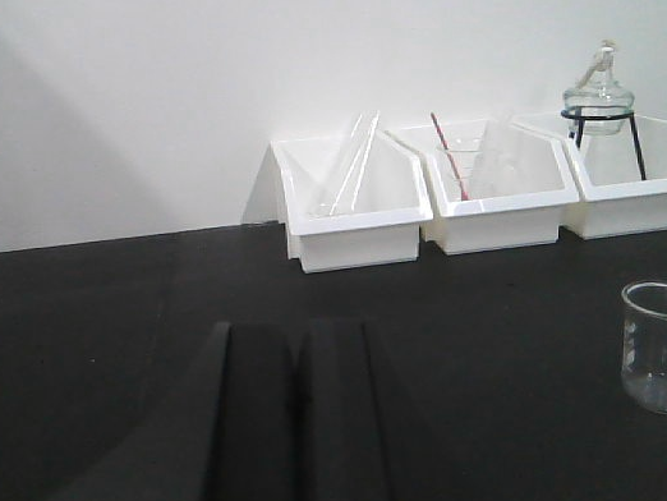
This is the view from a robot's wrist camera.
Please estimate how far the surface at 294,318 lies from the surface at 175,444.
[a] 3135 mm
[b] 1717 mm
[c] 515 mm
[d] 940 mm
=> c
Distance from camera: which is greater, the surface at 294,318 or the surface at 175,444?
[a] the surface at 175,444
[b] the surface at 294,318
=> b
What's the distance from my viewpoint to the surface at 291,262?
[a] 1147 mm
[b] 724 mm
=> b
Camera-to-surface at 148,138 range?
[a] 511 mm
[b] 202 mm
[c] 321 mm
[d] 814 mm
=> d
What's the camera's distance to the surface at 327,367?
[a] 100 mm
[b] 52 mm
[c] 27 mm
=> a
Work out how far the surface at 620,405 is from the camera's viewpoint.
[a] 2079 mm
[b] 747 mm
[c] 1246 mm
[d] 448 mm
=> d
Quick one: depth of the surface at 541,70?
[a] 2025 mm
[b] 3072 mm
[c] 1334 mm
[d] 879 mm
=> d
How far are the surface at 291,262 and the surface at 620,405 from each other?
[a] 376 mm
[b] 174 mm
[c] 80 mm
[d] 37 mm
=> a
